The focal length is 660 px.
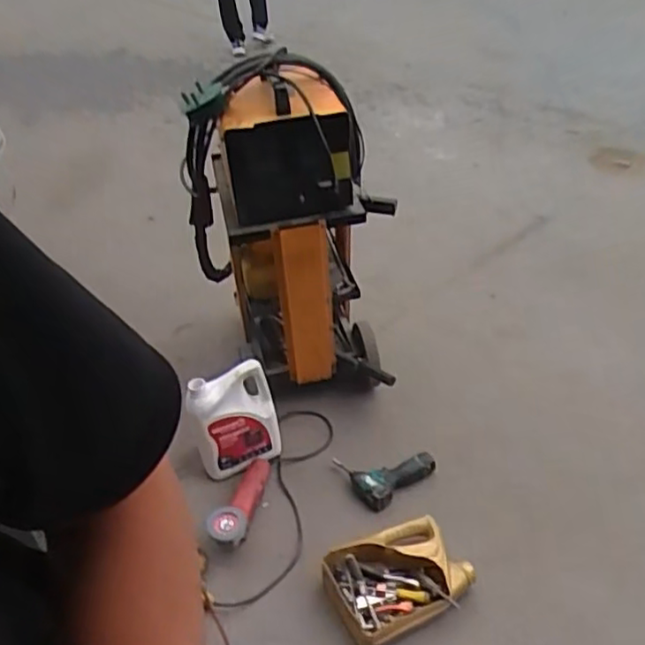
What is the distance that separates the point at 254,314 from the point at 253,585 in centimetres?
71.6

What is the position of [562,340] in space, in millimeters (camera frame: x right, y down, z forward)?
(737, 56, 2025)

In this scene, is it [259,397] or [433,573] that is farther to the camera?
[259,397]

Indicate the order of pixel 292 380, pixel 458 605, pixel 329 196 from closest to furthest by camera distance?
pixel 458 605, pixel 329 196, pixel 292 380

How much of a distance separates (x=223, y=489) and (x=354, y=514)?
33.7cm

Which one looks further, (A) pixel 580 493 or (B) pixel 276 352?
(B) pixel 276 352

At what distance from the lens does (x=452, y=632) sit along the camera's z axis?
1.358 m

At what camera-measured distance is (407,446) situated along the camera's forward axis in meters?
1.800

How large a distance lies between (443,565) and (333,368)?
2.097 feet

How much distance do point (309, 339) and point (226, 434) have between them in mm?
365

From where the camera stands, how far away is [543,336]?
80.71 inches

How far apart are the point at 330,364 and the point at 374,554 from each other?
573 millimetres

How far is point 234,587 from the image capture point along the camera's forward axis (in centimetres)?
145.3

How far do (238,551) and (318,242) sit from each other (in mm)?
753

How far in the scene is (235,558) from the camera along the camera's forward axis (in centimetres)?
150.9

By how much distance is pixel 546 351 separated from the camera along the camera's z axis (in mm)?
2037

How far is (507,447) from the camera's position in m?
1.774

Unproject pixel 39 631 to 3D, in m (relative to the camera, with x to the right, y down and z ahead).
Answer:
(-0.127, 0.139, 0.296)

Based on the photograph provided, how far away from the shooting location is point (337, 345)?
1857 mm

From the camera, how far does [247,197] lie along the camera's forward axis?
1581 mm

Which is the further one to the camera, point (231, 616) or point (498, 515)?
point (498, 515)

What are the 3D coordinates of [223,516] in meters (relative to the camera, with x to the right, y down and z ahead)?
(-0.218, 0.430, 1.460)

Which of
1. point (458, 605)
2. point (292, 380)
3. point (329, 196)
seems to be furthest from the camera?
point (292, 380)
